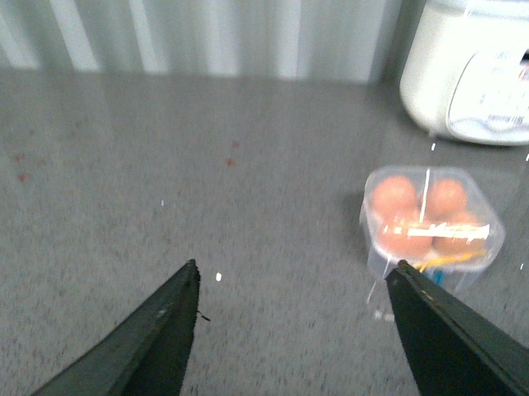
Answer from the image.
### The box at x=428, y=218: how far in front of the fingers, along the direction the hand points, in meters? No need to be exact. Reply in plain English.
0.16 meters or so.

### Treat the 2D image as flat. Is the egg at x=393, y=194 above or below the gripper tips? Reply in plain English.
The egg at x=393, y=194 appears above the gripper tips in the 2D image.

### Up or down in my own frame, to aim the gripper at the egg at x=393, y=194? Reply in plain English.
Go down.

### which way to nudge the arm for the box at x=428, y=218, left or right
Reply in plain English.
Right, I think.

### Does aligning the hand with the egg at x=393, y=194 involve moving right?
yes

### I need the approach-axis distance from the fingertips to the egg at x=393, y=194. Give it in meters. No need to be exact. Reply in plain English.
0.18 meters ahead.

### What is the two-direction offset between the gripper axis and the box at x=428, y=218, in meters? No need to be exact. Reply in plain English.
Go 0.13 meters to the right and 0.08 meters down.

